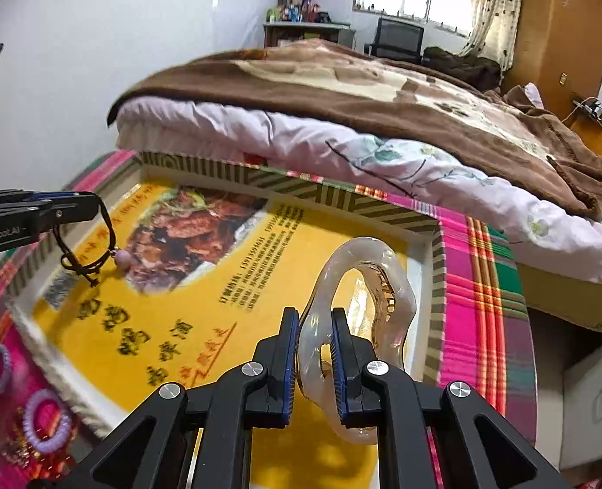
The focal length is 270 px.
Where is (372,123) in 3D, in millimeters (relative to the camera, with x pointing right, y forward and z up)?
(154, 529, 264)

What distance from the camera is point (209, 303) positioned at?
0.175 metres

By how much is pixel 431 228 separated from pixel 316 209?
0.101m

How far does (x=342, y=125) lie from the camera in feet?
1.739

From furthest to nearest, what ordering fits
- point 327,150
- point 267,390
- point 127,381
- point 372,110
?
point 372,110, point 327,150, point 127,381, point 267,390

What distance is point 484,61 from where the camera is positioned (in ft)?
4.857

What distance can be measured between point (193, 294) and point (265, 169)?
12.5cm

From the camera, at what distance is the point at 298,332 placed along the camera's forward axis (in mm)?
101

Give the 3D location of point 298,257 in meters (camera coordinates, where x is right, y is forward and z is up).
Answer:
(-0.002, 0.207, -0.010)

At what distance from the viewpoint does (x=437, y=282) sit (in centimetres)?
16.7

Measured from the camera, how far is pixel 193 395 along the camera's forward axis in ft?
0.218

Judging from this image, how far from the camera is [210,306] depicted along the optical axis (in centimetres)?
17.3

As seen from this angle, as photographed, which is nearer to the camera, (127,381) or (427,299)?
(127,381)

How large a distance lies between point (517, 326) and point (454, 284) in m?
0.074

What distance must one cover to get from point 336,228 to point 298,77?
730 millimetres

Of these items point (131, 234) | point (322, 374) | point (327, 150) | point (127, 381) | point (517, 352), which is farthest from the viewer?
point (327, 150)

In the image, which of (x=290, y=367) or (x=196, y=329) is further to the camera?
(x=196, y=329)

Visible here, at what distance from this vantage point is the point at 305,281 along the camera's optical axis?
0.632ft

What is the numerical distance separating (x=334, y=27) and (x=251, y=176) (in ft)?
7.910

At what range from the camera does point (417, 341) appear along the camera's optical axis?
16.0 cm

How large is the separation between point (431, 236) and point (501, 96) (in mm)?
1961

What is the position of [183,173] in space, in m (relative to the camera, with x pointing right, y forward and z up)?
(-0.129, 0.267, 0.078)

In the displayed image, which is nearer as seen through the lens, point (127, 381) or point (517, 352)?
point (127, 381)
